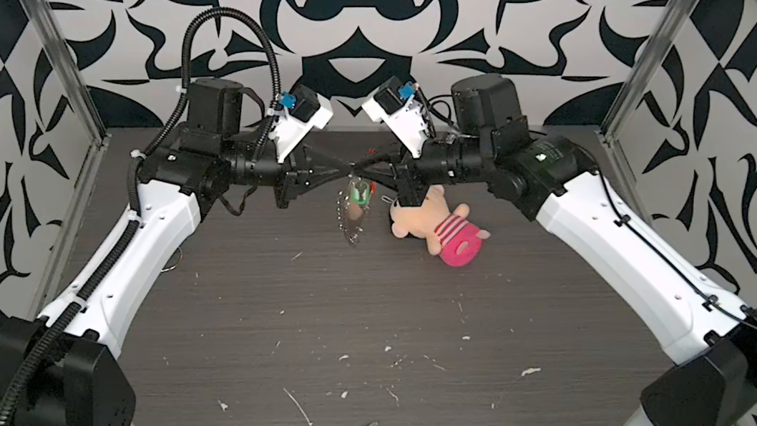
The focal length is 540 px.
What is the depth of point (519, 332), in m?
0.938
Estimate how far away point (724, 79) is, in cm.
93.2
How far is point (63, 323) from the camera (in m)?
0.448
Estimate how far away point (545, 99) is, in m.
1.231
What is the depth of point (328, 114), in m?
0.648
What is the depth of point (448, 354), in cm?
91.4
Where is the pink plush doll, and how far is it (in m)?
(449, 235), 0.987 m
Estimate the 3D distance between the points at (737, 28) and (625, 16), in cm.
20.2
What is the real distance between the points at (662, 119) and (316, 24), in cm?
73.2
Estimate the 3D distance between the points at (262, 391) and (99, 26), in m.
0.769
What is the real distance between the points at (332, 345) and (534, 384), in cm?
33.2
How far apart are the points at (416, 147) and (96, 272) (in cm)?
37.2
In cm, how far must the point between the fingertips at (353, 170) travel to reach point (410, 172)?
10.8
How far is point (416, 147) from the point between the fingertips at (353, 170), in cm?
11.0
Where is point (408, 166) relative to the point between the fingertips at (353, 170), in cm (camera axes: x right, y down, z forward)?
6.1, -0.1, -9.2
